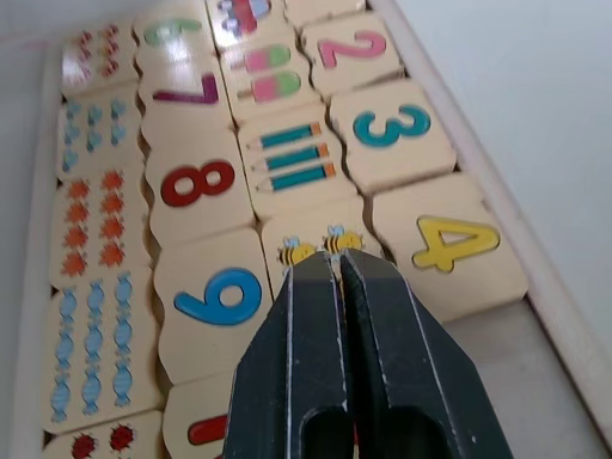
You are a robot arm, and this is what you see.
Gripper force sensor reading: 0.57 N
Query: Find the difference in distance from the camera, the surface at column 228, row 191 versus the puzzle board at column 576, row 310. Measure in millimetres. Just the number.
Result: 24
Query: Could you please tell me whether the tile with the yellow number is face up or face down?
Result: The tile with the yellow number is face up.
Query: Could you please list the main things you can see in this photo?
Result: Number tiles, picture tiles, a tray, a dark gripper
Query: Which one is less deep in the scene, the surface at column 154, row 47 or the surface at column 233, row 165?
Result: surface at column 233, row 165
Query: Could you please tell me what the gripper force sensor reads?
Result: The gripper force sensor reads 0.57 N.
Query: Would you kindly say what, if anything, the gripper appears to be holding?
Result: Nothing that can be seen
